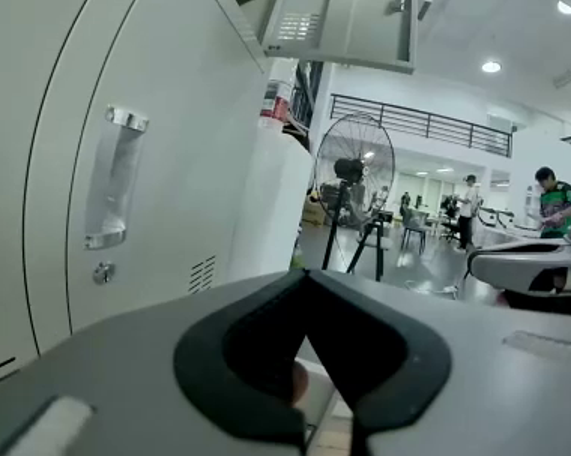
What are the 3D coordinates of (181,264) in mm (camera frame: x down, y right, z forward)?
(48, -125, 272)

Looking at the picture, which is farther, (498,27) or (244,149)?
(498,27)

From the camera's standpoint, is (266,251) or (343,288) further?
(266,251)

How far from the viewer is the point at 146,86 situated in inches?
5.33

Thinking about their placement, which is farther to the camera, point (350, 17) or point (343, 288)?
point (350, 17)

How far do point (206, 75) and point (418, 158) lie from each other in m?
5.62

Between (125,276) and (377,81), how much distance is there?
19.608 ft

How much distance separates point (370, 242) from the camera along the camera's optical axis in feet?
7.11

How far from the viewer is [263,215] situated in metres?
0.41

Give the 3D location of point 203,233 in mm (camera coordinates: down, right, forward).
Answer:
(10, -109, 304)

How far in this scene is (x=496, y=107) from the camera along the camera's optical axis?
3.71 metres

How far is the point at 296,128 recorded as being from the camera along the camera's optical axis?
182.0 centimetres

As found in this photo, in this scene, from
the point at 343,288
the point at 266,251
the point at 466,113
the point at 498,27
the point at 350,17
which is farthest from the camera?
the point at 466,113

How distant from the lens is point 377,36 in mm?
248

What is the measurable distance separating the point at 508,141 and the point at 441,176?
7.009ft

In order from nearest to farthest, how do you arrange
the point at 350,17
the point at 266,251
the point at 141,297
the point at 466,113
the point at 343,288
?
1. the point at 343,288
2. the point at 141,297
3. the point at 350,17
4. the point at 266,251
5. the point at 466,113

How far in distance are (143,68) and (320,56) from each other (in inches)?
10.40

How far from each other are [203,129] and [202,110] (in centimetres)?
2.3

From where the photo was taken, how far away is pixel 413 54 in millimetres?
240

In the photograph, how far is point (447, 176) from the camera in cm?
451.2

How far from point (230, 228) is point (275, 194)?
9.9 centimetres

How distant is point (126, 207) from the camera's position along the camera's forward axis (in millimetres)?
166

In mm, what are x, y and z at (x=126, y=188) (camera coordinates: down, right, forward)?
(-25, -124, 159)
